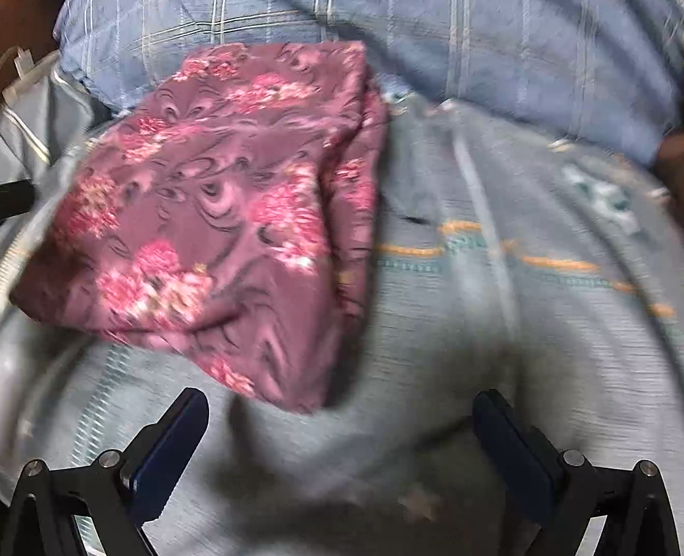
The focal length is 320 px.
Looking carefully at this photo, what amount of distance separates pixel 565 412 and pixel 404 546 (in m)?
0.08

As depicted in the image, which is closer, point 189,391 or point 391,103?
point 189,391

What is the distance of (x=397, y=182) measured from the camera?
17.5 cm

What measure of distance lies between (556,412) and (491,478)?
39mm

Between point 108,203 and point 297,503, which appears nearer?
point 297,503

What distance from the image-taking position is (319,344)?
0.388ft

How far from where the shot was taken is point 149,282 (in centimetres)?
13.1

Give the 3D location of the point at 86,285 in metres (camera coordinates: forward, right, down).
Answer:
(0.133, -0.140, 0.002)

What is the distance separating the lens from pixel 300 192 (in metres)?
0.14

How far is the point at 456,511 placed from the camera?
3.41 inches

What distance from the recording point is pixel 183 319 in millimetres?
128

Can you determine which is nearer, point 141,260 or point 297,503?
point 297,503

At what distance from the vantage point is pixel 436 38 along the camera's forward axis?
0.27m

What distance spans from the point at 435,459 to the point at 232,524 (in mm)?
79

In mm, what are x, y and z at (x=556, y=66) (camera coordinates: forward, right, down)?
(236, 240, -243)

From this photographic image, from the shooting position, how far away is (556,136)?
277 mm

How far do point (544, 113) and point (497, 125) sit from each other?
0.320 ft

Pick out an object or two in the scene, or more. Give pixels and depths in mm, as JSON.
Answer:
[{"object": "grey checked bedsheet", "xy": [512, 331], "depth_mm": 123}]
